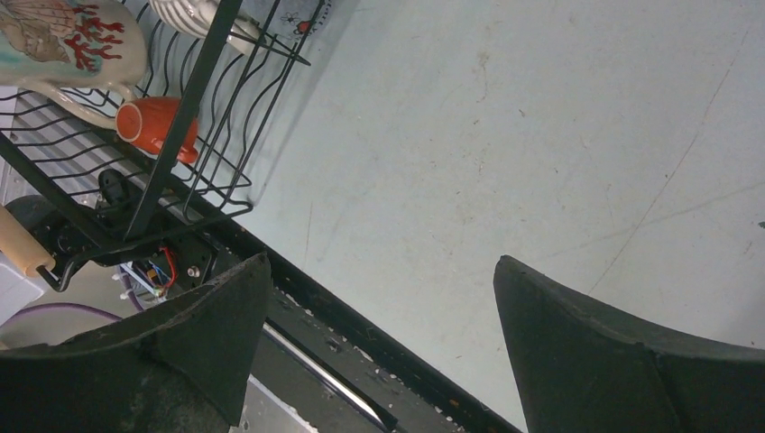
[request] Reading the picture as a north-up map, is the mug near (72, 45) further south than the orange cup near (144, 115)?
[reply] no
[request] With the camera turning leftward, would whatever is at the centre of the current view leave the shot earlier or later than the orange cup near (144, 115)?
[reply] earlier
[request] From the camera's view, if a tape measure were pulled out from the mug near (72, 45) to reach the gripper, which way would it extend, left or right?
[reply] right
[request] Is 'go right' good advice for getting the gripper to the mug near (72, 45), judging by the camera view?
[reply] no
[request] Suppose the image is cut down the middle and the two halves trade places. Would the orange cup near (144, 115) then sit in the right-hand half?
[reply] yes
